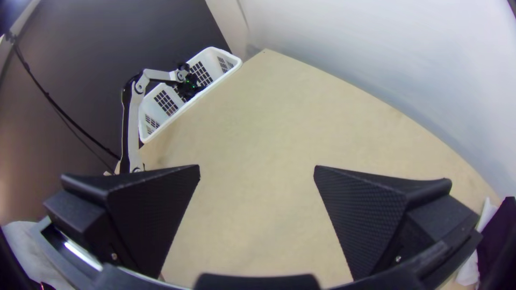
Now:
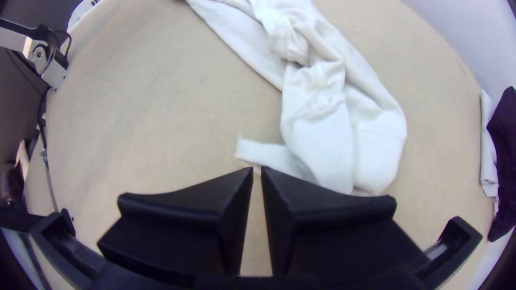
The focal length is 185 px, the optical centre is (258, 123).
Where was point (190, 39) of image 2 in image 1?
[272, 219]
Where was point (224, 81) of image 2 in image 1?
[295, 253]
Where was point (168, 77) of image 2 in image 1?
[262, 245]
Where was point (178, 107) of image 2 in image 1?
[271, 263]
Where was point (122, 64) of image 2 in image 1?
[225, 224]
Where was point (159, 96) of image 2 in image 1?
[259, 256]
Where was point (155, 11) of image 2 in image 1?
[237, 175]
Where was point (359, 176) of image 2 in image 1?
out of view
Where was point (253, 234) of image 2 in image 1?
out of view
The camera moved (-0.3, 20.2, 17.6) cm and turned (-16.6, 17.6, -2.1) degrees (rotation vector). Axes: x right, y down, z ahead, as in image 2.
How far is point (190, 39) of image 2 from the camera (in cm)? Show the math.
Same point in image 1: (272, 219)
Lens distortion: too large to triangulate
Depth ≈ 20.8 cm
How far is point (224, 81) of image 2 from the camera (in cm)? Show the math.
Same point in image 1: (295, 253)
Lens distortion: too large to triangulate
Depth ≈ 18.0 cm
